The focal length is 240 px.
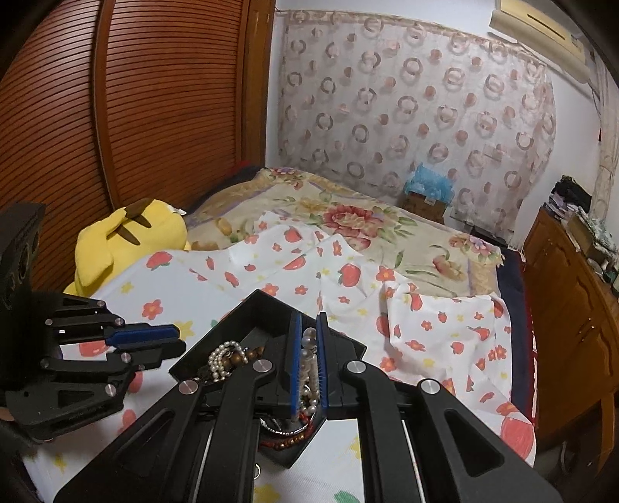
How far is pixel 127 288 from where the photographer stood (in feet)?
0.978

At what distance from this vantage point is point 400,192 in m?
1.807

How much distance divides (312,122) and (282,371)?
211.2cm

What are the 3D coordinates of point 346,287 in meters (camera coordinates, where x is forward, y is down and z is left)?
(0.705, 0.079, -0.113)

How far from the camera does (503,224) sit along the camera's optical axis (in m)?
1.414

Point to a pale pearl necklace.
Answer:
[308,350]

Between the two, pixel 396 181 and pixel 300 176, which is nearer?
pixel 300 176

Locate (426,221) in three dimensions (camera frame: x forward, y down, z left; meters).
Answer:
(1.089, -0.202, -0.598)

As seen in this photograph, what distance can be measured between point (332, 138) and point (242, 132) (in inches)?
38.33

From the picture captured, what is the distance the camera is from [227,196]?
0.993 metres

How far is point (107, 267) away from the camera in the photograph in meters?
0.444

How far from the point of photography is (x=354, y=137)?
1.723 metres

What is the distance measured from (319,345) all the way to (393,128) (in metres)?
1.903

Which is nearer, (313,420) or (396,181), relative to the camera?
(313,420)

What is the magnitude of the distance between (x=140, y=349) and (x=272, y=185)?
1127 mm

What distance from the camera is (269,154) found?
2173 millimetres

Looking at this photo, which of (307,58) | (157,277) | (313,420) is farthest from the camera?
(307,58)

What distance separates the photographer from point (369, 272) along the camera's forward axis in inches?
29.07
